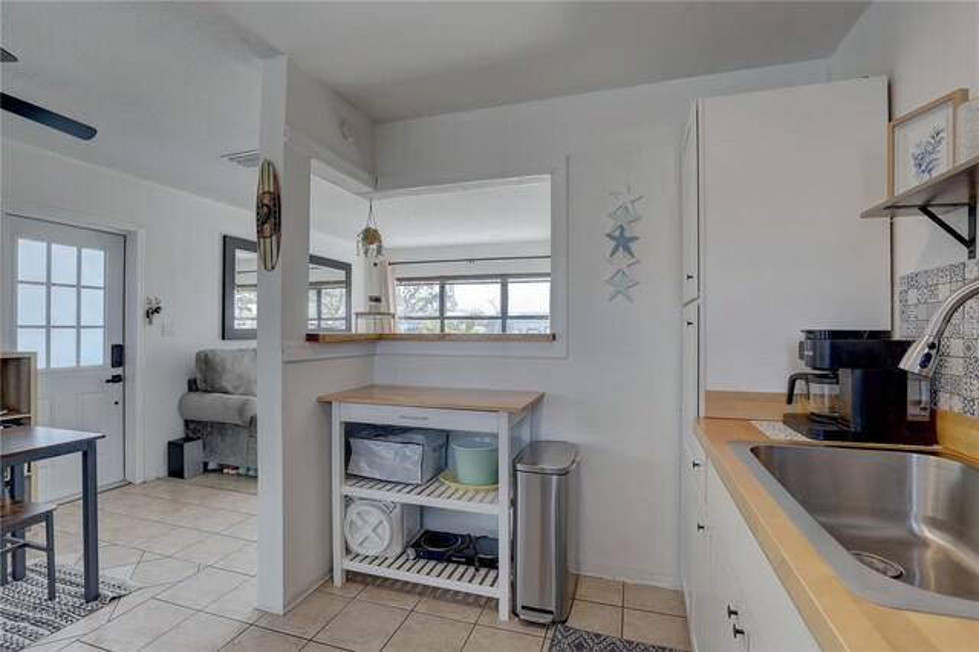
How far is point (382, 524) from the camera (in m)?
2.201
